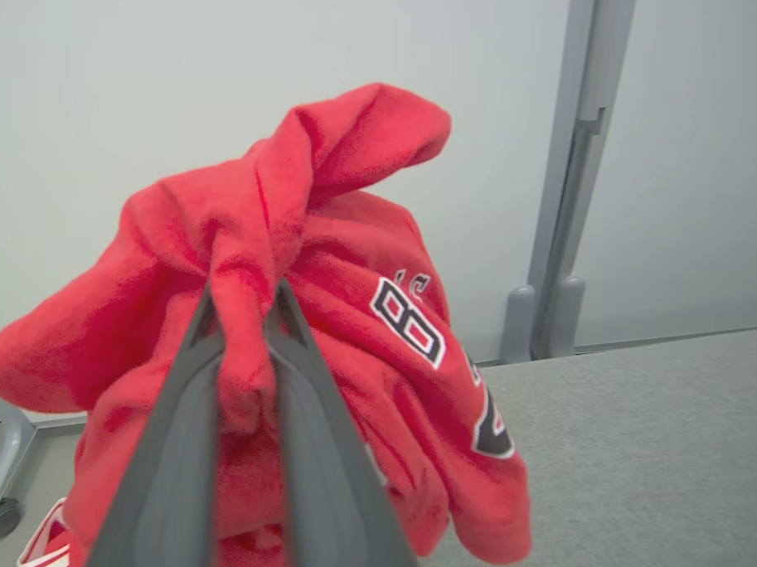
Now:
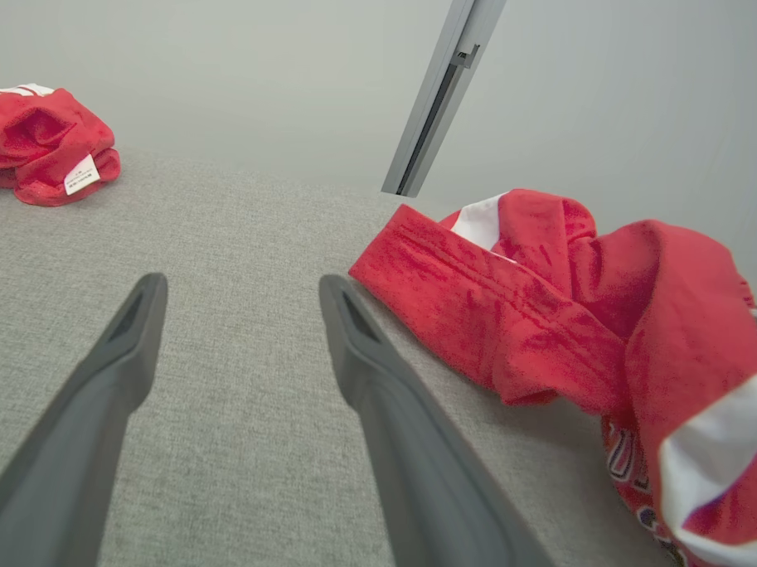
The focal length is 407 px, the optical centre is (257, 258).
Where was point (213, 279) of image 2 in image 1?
out of view
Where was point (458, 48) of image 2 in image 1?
[580, 115]
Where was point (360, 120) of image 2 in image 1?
[482, 229]
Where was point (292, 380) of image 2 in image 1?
out of view
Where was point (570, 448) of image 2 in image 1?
out of view
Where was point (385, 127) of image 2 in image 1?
[513, 226]
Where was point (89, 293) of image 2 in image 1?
out of view
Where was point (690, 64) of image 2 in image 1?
out of view
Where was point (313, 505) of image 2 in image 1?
out of view
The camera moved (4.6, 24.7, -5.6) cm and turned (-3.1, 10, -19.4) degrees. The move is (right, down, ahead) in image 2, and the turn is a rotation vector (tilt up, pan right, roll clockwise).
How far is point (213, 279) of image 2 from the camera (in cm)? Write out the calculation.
In image 1: out of view, so can't triangulate
Depth by eye ≈ 25.2 cm
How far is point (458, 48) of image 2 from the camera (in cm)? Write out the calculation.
In image 1: (580, 115)
Lens distortion: too large to triangulate
Depth by eye ≈ 61.5 cm
